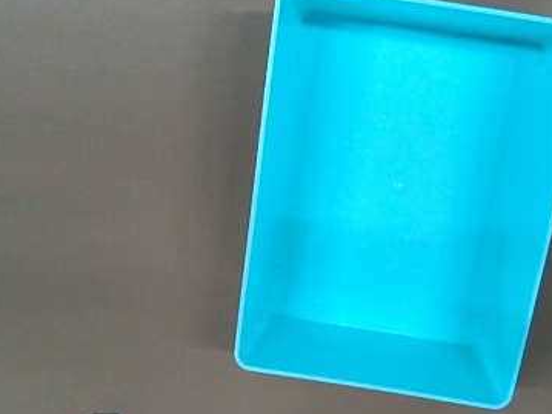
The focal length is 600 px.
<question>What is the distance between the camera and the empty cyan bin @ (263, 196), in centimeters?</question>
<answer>50.6 cm</answer>
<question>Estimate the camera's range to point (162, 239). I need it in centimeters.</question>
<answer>61.2 cm</answer>
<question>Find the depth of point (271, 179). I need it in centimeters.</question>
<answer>52.1 cm</answer>
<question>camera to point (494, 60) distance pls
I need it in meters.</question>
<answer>0.522 m</answer>
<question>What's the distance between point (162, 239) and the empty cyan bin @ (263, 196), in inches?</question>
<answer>6.0 in</answer>
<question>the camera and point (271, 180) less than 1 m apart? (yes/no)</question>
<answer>yes</answer>
